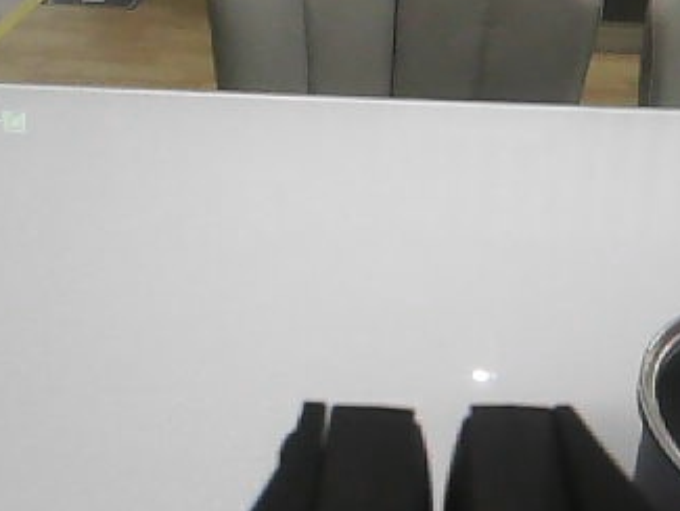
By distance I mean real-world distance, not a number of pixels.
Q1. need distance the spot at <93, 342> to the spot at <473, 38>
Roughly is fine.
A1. 0.88 metres

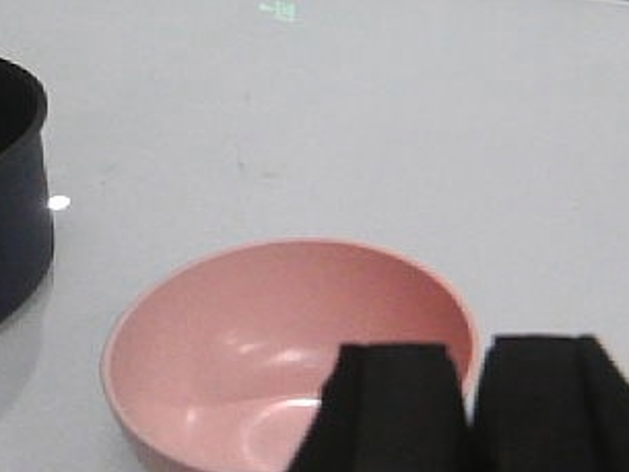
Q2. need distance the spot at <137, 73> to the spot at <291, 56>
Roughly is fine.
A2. 0.11 metres

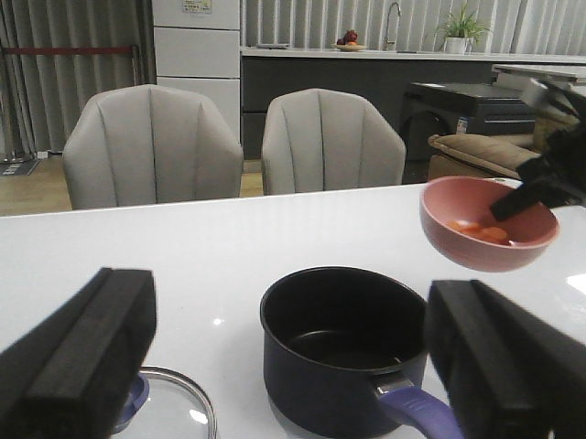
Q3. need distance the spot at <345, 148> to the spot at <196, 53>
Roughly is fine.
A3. 2.00 metres

